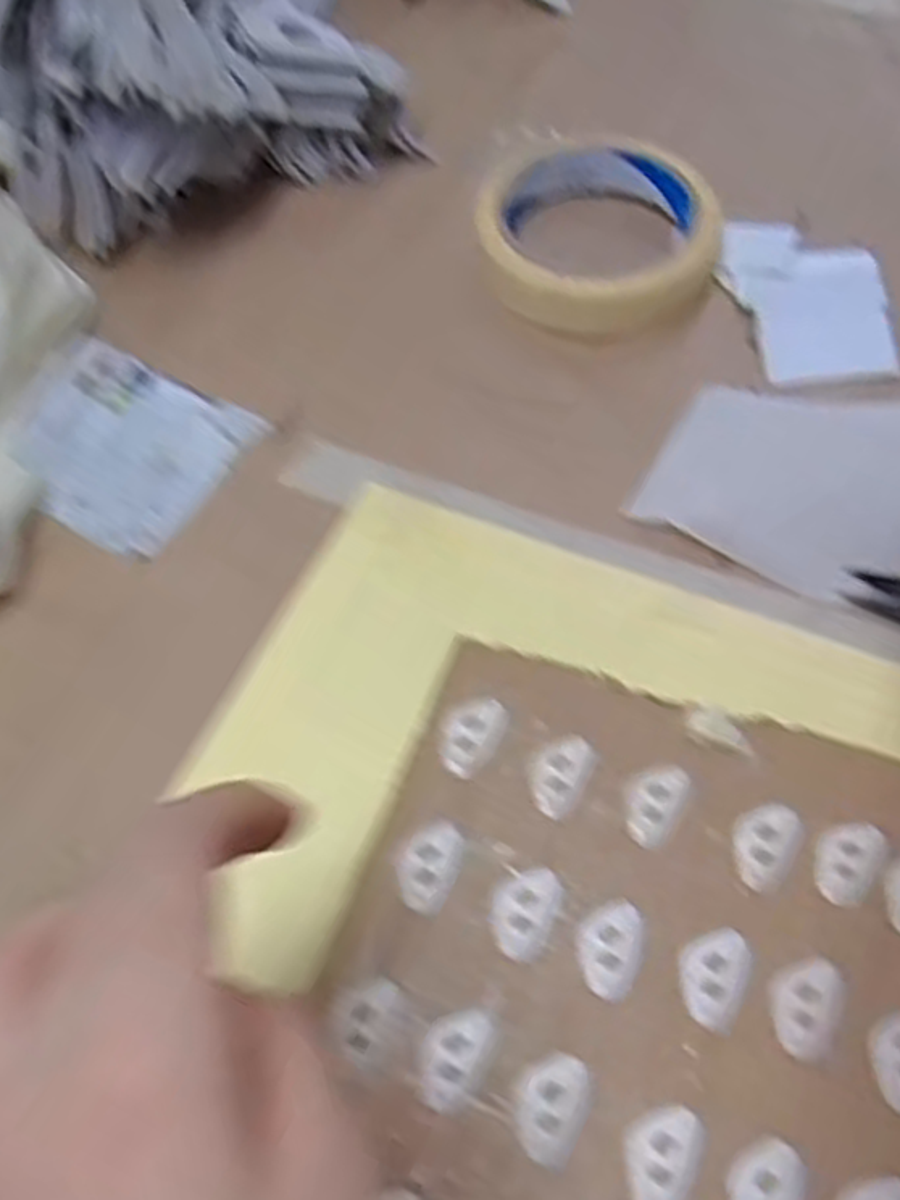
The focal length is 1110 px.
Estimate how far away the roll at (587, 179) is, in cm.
46.1
